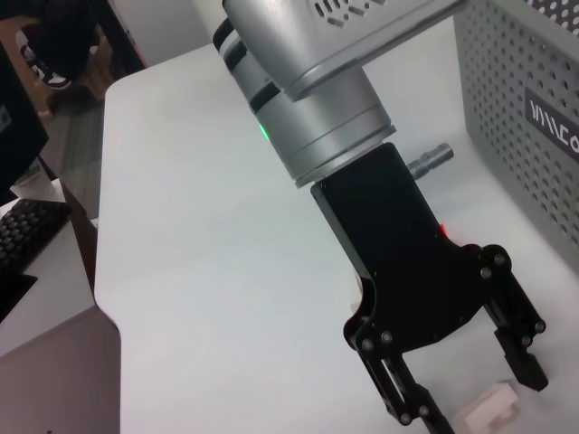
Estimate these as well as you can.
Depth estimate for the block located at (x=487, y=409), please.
30.4 centimeters
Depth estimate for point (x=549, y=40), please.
25.6 centimeters
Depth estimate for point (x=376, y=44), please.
21.5 centimeters
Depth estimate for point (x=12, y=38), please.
234.3 centimeters
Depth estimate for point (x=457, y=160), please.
44.6 centimeters
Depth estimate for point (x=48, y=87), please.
253.4 centimeters
